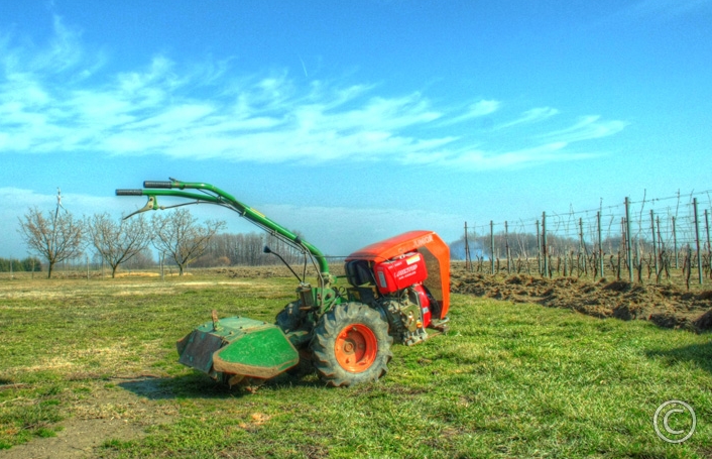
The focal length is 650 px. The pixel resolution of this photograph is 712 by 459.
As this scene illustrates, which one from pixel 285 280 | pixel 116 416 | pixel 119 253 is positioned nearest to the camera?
pixel 116 416

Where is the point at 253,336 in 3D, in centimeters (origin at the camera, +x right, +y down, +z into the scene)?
(-107, 112, 675)

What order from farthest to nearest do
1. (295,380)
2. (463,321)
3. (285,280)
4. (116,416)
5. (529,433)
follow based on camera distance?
(285,280) > (463,321) > (295,380) > (116,416) > (529,433)

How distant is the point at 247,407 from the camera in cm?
644

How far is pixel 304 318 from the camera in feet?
26.5

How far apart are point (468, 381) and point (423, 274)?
165cm

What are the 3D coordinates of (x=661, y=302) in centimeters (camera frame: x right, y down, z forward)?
(596, 142, 1290)

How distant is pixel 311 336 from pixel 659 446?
3.80 meters

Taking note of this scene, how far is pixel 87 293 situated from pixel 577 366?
24.8 metres

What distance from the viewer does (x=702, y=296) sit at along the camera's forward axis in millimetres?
13369

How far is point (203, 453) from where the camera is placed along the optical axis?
490cm

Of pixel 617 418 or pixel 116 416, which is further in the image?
pixel 116 416

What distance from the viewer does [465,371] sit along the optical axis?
7611 mm

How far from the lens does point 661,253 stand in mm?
19848

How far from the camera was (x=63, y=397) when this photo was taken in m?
7.12

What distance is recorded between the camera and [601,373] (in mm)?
7000

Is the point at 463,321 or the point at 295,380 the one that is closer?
the point at 295,380

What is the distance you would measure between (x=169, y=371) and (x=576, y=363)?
17.0ft

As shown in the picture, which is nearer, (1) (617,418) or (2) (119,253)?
(1) (617,418)

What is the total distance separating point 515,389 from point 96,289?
28447mm

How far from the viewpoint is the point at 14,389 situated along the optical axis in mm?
7654

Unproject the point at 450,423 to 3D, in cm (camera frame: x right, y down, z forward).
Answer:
(79, 163, 553)

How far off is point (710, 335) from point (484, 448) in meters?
5.93
